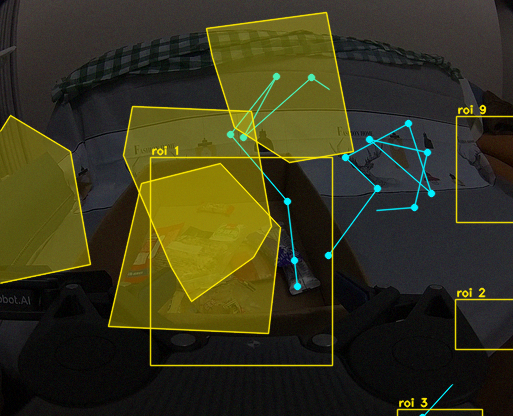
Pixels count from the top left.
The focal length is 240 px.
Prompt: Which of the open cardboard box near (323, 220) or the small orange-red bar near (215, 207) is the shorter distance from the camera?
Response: the open cardboard box

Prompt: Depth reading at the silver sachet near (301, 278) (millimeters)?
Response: approx. 297mm

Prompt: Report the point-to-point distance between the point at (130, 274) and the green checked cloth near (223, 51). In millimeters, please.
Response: approx. 640mm

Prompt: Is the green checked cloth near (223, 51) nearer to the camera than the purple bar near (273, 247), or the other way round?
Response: the purple bar

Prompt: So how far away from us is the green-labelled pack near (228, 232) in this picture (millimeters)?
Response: approx. 366mm

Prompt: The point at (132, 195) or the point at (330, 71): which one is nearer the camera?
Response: the point at (132, 195)

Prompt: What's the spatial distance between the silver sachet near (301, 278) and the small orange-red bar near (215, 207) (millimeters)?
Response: approx. 232mm

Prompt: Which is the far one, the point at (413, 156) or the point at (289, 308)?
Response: the point at (413, 156)

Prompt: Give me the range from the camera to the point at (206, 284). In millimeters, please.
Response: approx. 240mm

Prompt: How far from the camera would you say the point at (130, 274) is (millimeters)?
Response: approx. 304mm

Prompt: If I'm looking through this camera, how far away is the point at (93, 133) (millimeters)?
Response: approx. 589mm

